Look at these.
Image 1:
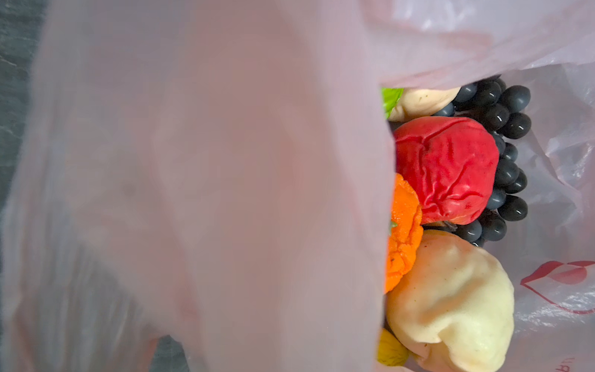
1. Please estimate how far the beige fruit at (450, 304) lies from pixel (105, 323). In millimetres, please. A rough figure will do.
162
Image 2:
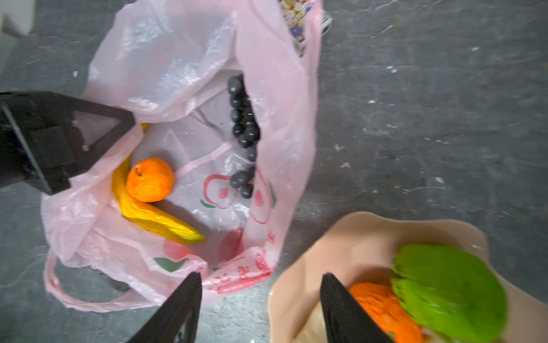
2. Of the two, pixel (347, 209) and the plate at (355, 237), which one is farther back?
pixel (347, 209)
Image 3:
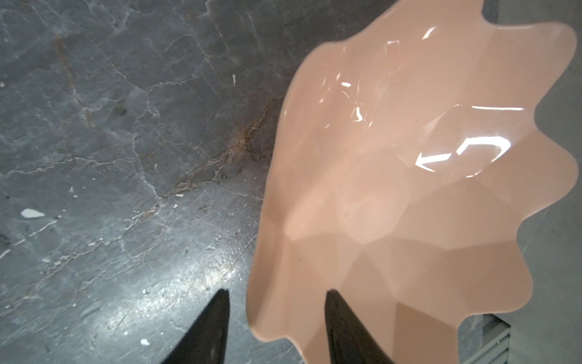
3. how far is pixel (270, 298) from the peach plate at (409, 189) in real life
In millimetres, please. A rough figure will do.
161
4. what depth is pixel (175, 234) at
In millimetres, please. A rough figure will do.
140
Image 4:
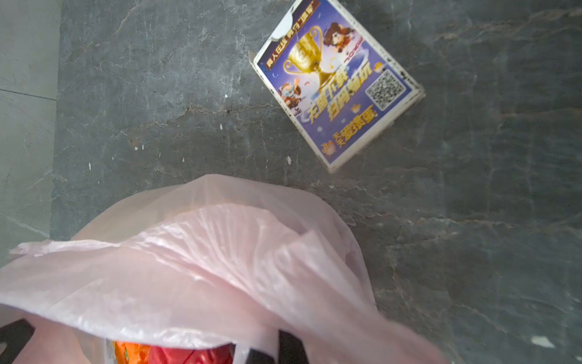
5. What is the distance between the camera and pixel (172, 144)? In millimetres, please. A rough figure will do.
232
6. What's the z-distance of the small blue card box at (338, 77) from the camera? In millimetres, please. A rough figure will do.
131
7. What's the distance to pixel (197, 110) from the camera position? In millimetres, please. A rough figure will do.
212
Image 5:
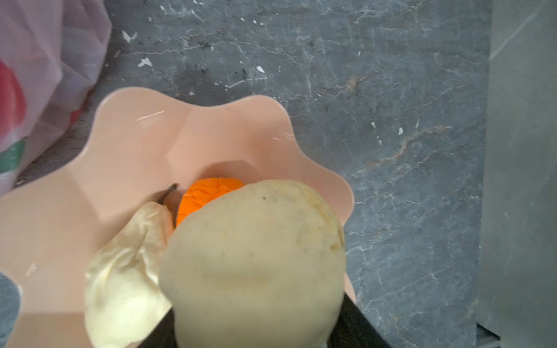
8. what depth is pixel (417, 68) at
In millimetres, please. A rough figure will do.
278
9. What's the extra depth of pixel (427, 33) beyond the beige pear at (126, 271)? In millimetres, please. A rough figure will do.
159
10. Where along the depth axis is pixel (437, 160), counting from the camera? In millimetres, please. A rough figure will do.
294
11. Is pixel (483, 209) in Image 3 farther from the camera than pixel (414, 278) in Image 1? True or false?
true
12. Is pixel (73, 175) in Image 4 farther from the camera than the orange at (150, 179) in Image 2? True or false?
true
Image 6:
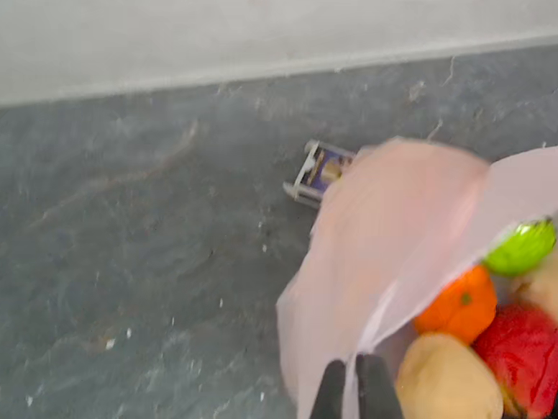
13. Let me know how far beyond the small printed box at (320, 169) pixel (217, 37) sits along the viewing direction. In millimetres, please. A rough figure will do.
77
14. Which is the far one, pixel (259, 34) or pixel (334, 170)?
pixel (259, 34)
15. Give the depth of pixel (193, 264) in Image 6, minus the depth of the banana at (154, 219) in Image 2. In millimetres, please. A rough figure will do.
235
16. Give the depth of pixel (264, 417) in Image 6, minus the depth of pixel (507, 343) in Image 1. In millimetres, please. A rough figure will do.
274
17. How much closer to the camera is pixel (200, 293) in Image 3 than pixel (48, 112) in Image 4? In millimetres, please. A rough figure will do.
280
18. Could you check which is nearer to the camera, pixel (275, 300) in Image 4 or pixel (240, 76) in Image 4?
pixel (275, 300) in Image 4
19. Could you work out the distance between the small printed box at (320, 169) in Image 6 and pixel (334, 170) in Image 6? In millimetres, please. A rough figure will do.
14
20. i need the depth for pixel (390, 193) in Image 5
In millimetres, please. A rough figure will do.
269
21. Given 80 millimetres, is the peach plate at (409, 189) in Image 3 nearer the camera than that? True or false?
false
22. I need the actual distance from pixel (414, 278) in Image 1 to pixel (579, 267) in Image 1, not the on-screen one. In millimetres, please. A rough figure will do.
124
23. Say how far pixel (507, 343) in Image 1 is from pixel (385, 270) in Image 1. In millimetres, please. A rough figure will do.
71
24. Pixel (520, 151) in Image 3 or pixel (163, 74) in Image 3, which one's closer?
pixel (163, 74) in Image 3
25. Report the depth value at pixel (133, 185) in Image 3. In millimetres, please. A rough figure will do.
127
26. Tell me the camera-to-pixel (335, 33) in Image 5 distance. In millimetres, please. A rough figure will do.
239
